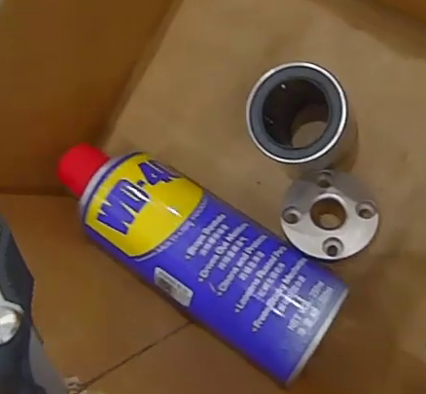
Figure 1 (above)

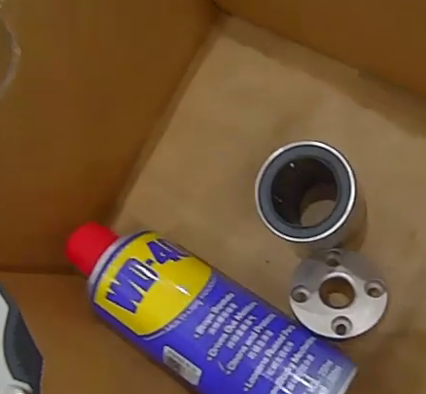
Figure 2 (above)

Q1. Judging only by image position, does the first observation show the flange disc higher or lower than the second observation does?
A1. higher

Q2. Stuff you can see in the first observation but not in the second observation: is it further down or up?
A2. down

